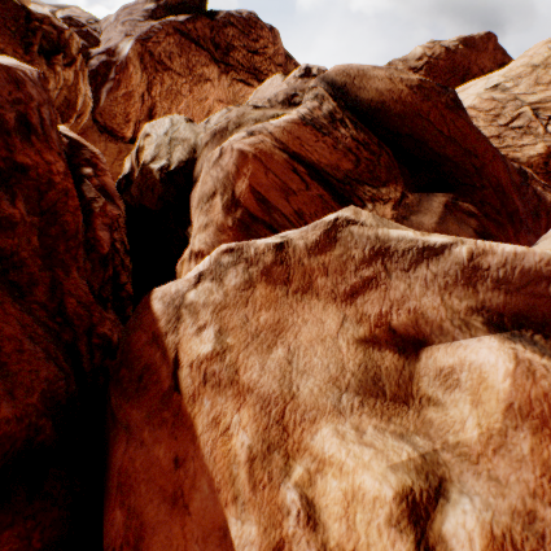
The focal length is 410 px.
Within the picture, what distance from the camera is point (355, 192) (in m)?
10.2

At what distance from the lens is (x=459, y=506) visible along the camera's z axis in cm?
350

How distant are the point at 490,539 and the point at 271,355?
115 inches

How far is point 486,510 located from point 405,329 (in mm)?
1942

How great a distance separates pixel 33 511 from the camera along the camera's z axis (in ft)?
15.9

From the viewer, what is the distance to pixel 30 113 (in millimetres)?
6788

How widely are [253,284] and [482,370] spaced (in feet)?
10.4

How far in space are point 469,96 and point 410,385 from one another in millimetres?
40759

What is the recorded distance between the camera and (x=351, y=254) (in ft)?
17.5

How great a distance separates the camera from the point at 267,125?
34.1 feet

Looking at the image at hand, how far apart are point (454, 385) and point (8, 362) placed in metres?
4.96

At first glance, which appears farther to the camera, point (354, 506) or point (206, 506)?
point (206, 506)

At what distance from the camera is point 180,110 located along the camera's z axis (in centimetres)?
3249

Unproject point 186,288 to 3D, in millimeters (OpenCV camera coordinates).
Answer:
(-1255, 186, 6150)

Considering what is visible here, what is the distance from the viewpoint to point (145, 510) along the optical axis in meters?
4.90

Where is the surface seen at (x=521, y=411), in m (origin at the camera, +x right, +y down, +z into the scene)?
(2.15, 1.19, 3.41)

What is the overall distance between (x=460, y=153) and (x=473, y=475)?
31.0ft

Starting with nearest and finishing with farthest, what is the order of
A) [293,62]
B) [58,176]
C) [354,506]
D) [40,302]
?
1. [354,506]
2. [40,302]
3. [58,176]
4. [293,62]

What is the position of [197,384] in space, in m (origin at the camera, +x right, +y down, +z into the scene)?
(-0.94, 1.36, 5.31)

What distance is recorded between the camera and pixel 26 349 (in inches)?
216

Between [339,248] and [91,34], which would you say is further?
[91,34]

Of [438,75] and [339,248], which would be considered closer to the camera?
[339,248]

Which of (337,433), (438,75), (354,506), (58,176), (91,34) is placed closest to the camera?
(354,506)
